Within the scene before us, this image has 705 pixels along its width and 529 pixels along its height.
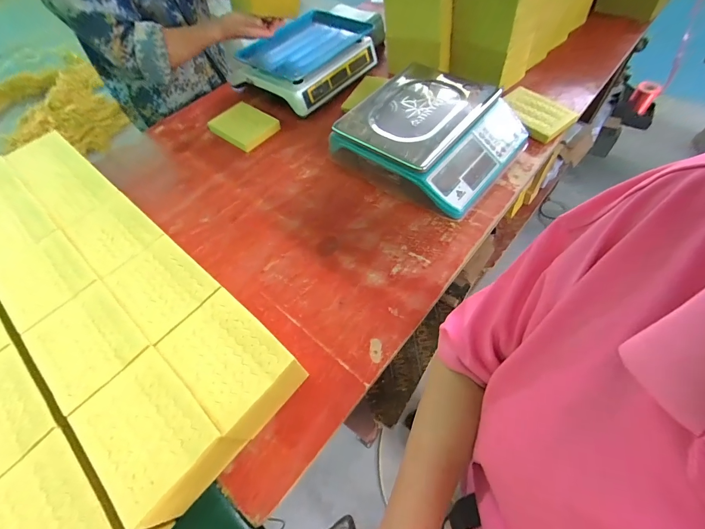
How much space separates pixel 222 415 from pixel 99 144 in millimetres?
2460

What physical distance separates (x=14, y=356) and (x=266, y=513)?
15.72 inches

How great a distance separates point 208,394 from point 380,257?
355mm

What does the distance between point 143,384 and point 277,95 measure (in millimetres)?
720

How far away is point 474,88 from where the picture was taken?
68.8cm

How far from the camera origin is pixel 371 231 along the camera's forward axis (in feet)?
2.07

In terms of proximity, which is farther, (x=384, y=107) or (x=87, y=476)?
(x=384, y=107)

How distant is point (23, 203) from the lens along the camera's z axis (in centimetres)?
59.0

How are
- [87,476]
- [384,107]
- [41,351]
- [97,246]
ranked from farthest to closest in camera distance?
1. [384,107]
2. [97,246]
3. [41,351]
4. [87,476]

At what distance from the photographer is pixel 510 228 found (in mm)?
1224

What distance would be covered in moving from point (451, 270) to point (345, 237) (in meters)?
0.21

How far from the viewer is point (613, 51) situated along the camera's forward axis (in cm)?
102.5

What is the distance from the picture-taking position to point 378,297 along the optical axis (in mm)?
556

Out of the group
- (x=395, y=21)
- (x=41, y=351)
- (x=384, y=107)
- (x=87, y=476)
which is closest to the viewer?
(x=87, y=476)

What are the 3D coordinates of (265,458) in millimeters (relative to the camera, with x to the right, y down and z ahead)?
(-124, 275, 456)

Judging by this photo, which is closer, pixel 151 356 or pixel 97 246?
pixel 151 356

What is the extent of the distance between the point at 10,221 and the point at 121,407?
444mm

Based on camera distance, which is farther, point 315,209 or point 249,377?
point 315,209

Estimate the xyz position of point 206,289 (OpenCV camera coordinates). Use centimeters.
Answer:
(-21.2, 3.6, 46.7)

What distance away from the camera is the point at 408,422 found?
1.22 m

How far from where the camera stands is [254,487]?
0.43m

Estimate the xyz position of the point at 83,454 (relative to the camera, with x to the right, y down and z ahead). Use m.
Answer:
(-0.308, 0.217, 0.366)

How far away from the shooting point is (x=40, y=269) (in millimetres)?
506
